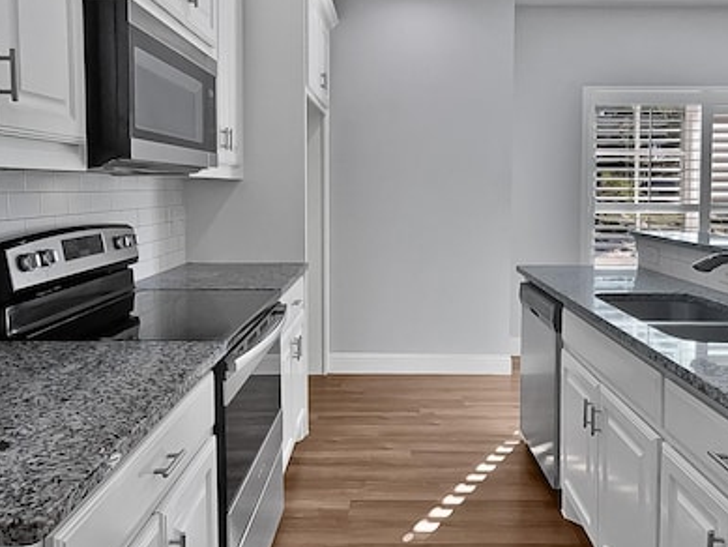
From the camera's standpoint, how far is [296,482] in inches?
161

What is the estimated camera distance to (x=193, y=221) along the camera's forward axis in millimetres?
4758

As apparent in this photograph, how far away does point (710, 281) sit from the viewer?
3.53 meters

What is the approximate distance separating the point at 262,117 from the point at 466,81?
209 cm

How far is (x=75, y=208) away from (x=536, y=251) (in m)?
4.75

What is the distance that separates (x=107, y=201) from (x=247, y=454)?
1.22 meters

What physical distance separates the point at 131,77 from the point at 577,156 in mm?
5466

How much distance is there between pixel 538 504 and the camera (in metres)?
3.77

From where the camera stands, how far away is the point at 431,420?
17.1ft

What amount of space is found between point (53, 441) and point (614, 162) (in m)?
6.42

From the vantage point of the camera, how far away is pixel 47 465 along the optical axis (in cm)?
128

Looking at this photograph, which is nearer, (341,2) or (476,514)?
(476,514)

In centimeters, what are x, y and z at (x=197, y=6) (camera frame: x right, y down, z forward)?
(-50, -80, 318)

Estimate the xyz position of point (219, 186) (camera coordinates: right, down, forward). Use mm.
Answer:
(-655, -394, 4755)

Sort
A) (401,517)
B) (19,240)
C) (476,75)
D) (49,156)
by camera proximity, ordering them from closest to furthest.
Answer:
(49,156) < (19,240) < (401,517) < (476,75)

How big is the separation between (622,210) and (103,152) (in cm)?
563

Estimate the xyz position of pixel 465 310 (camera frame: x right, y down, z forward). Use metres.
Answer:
(0.65, 0.23, 6.58)

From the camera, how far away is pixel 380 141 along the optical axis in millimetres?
6553

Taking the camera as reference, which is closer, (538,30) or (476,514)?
(476,514)

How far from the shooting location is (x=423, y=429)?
197 inches

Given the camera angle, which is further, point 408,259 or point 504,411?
point 408,259

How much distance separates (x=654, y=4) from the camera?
7.19m

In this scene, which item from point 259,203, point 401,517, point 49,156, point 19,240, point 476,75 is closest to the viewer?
point 49,156
